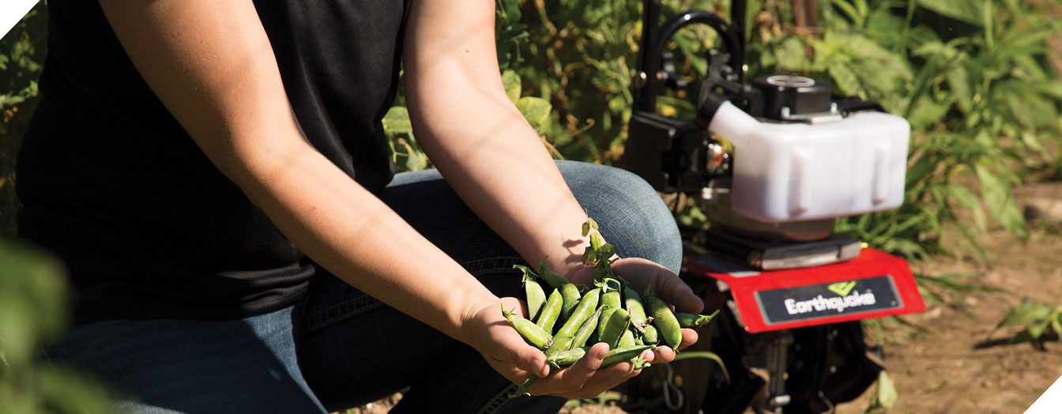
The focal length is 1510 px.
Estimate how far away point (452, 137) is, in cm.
146.1
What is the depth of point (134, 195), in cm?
135.7
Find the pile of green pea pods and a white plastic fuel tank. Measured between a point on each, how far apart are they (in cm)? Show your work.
Pile of green pea pods: pixel (593, 314), depth ≈ 130.9 cm
White plastic fuel tank: pixel (815, 166), depth ≈ 172.7 cm
Difference in the image plane ≈ 30.5 cm
Depth difference = 172.7 - 130.9 = 41.8 cm
Distance = √(difference in the image plane² + depth difference²) = √(30.5² + 41.8²) = 51.7 cm
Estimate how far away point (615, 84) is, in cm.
236.1
